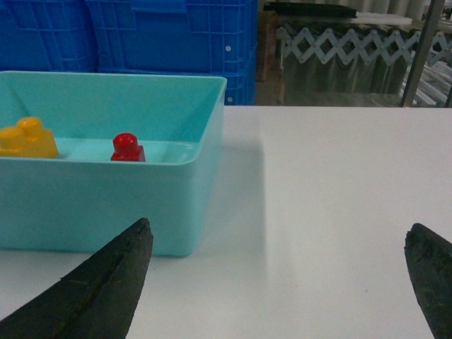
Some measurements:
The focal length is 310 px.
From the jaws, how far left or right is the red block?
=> left by 0.150 meters
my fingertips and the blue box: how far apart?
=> 0.172 meters
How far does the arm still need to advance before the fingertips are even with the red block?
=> 0.224 meters
